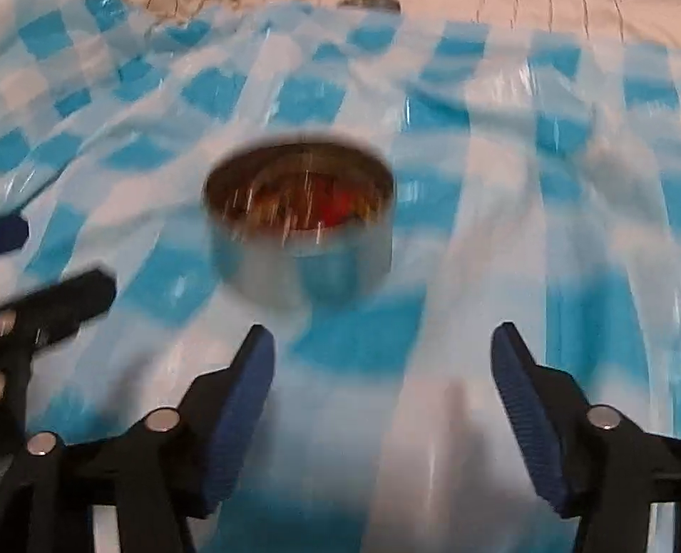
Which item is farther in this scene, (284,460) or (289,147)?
(289,147)

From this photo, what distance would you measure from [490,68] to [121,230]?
334 millimetres

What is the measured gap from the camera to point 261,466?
0.158m

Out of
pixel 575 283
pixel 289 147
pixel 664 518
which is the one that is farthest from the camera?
pixel 289 147

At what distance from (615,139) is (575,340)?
181mm

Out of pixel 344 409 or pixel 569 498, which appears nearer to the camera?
pixel 569 498

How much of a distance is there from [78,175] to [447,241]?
0.267 metres

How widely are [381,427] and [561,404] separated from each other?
84mm

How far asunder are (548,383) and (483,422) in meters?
0.070

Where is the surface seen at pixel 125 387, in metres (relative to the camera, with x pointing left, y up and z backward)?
(0.104, -0.056, -0.190)

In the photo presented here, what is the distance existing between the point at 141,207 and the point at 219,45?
263mm

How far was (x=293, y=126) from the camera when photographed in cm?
33.9

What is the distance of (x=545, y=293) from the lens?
0.179m

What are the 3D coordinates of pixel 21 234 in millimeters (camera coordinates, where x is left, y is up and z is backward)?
(151, 15, -166)

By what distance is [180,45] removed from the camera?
20.30 inches

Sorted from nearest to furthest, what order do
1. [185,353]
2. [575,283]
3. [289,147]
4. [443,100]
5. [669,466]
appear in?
[669,466] → [575,283] → [185,353] → [289,147] → [443,100]

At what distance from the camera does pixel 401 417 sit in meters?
0.154

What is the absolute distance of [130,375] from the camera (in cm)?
19.4

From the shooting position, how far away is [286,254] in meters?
0.186

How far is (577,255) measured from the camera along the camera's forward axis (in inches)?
7.36

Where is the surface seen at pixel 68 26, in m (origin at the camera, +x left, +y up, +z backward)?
(0.333, 0.278, -0.381)

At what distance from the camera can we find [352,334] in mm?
195

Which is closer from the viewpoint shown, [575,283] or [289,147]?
[575,283]
